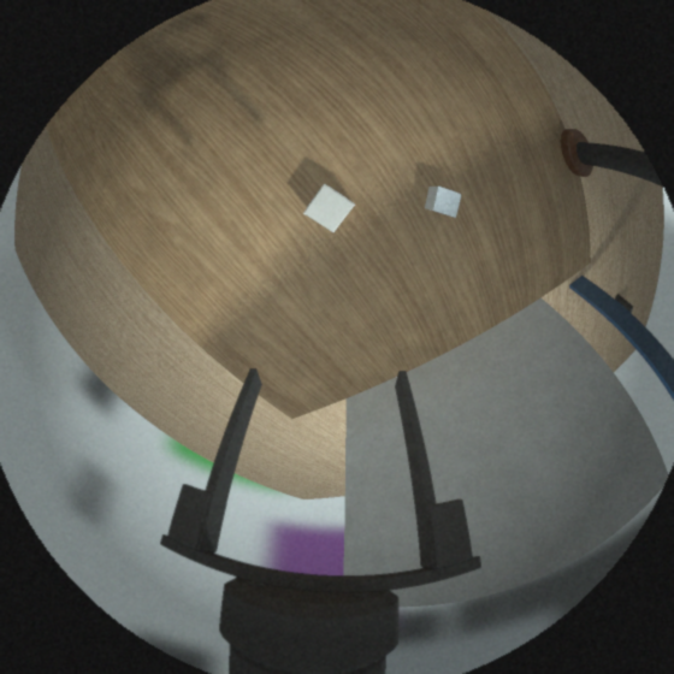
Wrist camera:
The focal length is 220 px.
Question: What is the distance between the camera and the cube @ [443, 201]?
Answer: Looks like 20.8 cm.

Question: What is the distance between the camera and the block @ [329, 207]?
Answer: Looks like 21.5 cm.

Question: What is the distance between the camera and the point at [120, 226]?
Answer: Looks like 23.4 cm.

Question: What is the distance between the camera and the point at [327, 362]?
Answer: Looks like 40.6 cm.

